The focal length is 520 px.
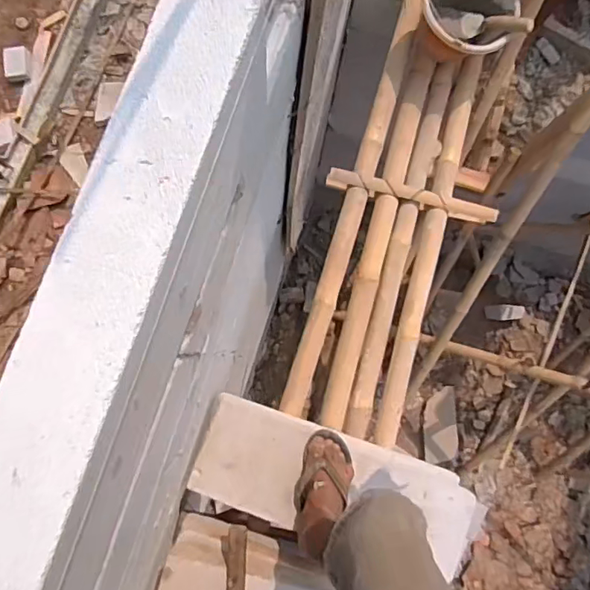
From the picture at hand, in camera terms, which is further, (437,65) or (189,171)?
(437,65)

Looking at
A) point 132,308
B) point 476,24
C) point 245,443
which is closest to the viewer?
point 132,308

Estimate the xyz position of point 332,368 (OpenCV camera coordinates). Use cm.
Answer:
(10.2, 19.2, 142.1)

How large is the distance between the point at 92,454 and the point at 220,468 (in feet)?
2.87

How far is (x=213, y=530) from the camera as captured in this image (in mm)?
1216

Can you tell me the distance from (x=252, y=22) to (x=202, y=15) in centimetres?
3.9

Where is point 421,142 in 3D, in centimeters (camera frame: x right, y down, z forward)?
(36.9, -44.8, 148.7)

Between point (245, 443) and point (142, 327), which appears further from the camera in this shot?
point (245, 443)

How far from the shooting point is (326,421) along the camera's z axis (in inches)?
55.28

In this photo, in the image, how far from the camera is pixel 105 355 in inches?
14.02

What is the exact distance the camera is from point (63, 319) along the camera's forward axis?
359 mm

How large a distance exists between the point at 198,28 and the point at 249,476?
1013 millimetres

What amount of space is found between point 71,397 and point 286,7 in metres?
0.51

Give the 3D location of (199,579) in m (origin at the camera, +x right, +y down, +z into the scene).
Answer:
(-0.189, 0.559, 1.090)

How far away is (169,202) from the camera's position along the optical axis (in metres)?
0.37

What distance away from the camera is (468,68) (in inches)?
57.96

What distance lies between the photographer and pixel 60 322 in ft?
1.18

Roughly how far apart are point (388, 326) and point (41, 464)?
115.0 cm

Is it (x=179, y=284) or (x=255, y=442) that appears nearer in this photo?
(x=179, y=284)

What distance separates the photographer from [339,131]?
8.887 ft

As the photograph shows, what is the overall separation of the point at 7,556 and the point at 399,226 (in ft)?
4.08

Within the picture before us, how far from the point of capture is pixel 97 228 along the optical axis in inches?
14.30

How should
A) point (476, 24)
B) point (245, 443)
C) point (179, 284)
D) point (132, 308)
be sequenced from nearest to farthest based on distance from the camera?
point (132, 308)
point (179, 284)
point (245, 443)
point (476, 24)
